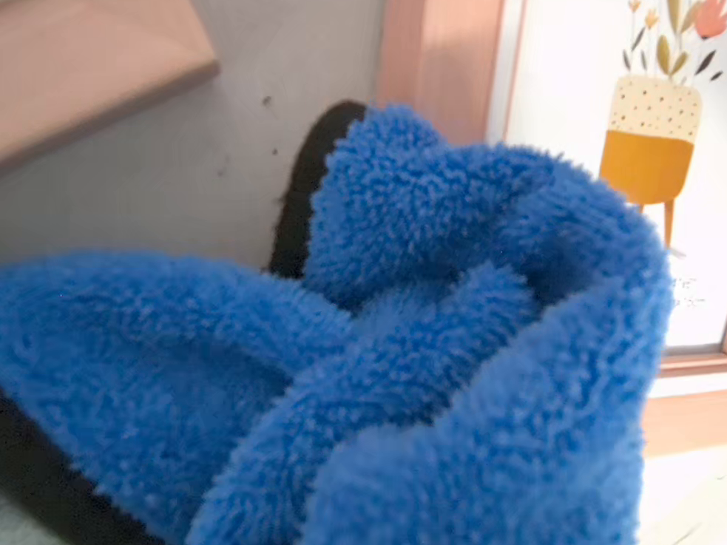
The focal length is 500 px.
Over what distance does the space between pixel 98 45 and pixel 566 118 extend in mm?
95

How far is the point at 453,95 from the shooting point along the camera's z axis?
0.106 metres

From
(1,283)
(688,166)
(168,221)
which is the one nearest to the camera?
(1,283)

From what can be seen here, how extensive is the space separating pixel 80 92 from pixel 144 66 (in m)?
0.010

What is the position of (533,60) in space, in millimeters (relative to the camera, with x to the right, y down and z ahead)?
(39, -44, 110)

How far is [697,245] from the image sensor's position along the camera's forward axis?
13.7 cm

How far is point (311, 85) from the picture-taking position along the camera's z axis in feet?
0.342

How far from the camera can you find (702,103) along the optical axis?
0.124m

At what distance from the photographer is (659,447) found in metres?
0.141

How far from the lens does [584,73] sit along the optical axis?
114 mm

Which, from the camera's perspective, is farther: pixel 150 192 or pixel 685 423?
pixel 685 423

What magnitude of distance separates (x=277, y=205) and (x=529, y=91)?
0.061 metres

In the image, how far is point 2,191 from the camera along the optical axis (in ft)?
0.315

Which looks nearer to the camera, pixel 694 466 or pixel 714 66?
pixel 714 66

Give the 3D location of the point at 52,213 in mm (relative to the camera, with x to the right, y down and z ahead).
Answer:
(-56, -10, 99)

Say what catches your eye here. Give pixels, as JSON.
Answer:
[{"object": "cloth", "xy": [406, 398]}]

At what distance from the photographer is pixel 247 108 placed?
10.2 centimetres
